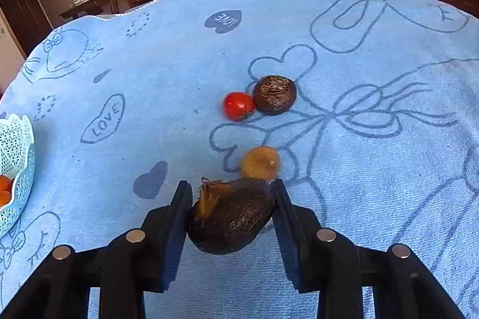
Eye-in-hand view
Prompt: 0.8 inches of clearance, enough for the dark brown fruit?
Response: No.

